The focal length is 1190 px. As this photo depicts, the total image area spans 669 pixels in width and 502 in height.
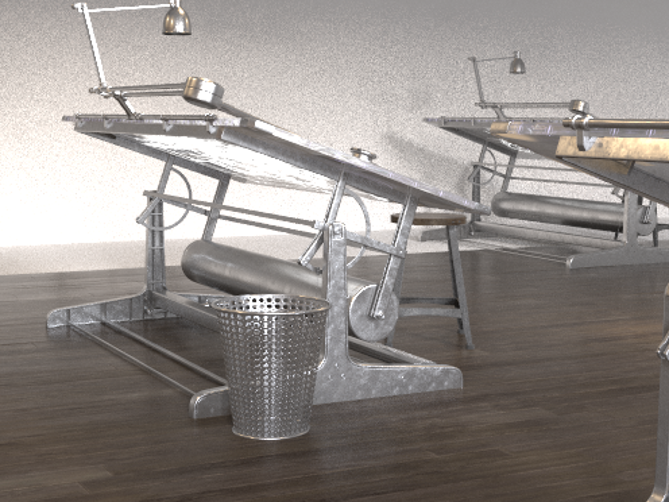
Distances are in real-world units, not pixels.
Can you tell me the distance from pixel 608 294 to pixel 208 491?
3774mm

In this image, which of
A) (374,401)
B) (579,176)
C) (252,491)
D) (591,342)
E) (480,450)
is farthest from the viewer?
(579,176)

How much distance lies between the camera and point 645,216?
25.3ft

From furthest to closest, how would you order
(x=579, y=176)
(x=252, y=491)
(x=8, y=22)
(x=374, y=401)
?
1. (x=579, y=176)
2. (x=8, y=22)
3. (x=374, y=401)
4. (x=252, y=491)

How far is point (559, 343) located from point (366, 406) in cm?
138

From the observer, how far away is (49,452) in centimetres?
328

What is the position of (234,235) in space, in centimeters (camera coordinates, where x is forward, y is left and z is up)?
(915, 77, 12)

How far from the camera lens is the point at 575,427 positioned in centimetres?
361

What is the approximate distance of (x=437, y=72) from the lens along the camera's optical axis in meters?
9.85

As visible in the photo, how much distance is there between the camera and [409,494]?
2949 mm

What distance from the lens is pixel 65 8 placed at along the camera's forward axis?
8.35m

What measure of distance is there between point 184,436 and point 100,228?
5391 mm

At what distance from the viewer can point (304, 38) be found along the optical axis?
9248 mm

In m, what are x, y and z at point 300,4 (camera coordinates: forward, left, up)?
(9.21, 0.27, 1.91)

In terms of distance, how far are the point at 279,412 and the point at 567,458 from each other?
2.91ft

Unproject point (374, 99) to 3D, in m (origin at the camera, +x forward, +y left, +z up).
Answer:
(9.60, -0.32, 1.23)

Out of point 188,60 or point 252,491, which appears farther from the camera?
point 188,60

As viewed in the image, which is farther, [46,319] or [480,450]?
[46,319]

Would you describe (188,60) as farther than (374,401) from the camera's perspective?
Yes

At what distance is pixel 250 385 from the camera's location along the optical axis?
3.40m

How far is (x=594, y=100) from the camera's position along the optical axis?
35.0 ft

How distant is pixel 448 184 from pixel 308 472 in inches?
279

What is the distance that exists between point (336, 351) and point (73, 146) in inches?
201
